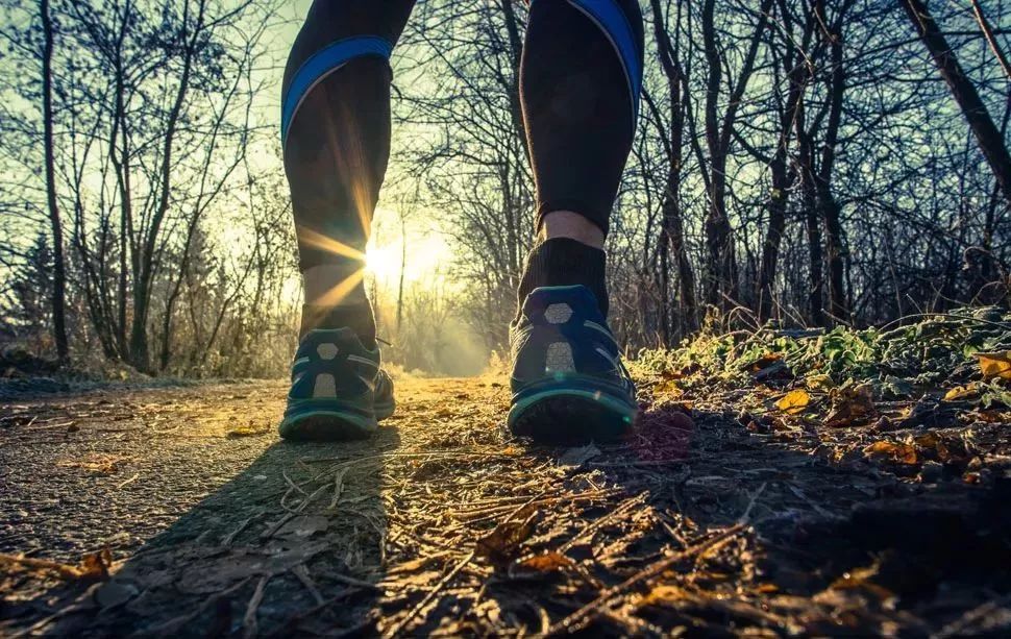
Measured in 3D, the distance from the black sock at <565, 269> to the rubber outsole at <571, 417> is 12.7 centimeters.
Measured from the camera, the farther of the rubber outsole at <571, 417> and the surface at <583, 248> is the surface at <583, 248>.
The camera is separated from the black sock at <565, 269> by 50.9 centimeters.
The scene depth at the surface at <545, 270> is 51.1 centimeters.
The z-distance from the camera to the surface at <568, 181> is 51.2 centimeters.
